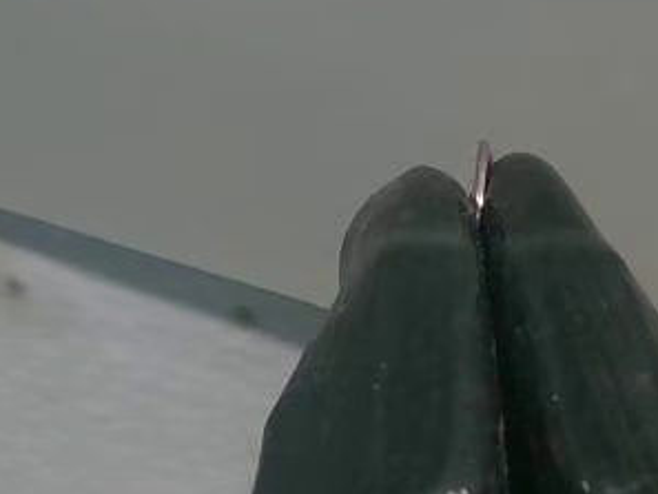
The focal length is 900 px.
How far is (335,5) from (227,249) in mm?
46

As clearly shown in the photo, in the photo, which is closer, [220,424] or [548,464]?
[548,464]

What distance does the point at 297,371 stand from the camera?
71mm

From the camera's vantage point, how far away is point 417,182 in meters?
0.091

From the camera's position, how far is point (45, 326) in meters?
0.172

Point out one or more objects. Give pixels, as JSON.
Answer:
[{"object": "keys", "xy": [481, 162]}]

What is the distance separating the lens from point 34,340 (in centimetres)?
17.5

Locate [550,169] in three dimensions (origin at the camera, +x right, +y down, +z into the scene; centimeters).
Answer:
(2.3, -0.8, 9.2)

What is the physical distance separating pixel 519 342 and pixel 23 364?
13.4 centimetres

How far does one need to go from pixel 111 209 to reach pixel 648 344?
105mm

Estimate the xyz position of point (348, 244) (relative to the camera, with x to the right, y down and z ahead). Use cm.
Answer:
(0.2, 0.0, 10.6)

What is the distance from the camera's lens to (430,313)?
0.068 metres

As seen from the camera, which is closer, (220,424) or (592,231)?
(592,231)

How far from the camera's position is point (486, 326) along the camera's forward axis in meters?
0.070

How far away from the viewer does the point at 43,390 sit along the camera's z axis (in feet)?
0.588

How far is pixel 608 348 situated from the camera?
0.065 m

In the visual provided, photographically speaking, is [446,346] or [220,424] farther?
[220,424]

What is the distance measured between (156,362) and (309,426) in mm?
104
